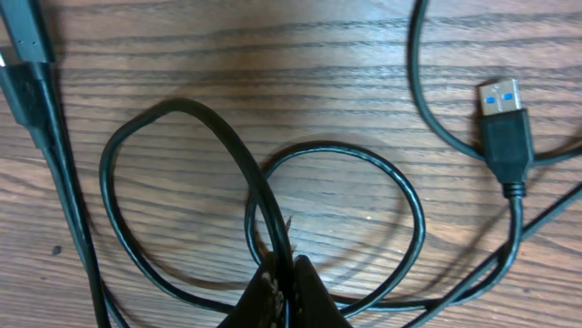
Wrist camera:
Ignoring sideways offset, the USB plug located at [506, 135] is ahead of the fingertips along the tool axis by 44 mm.
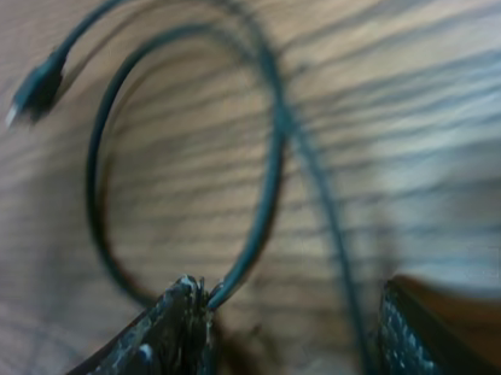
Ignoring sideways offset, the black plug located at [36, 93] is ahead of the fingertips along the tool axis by 107 mm.
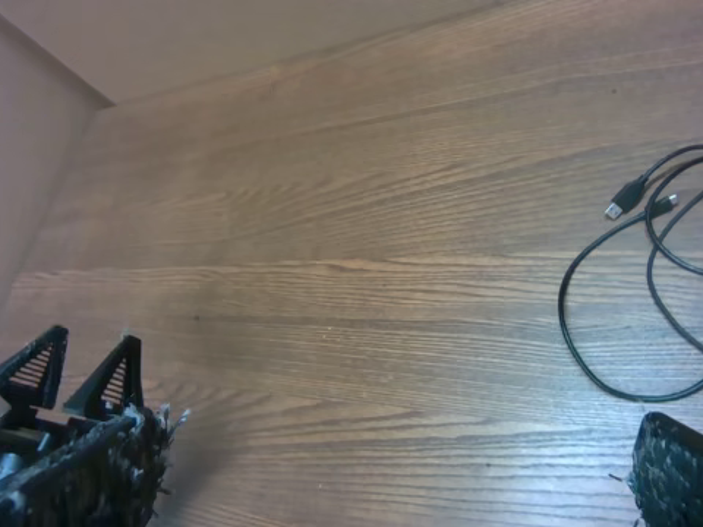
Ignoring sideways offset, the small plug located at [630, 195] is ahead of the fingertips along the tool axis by 371 mm.
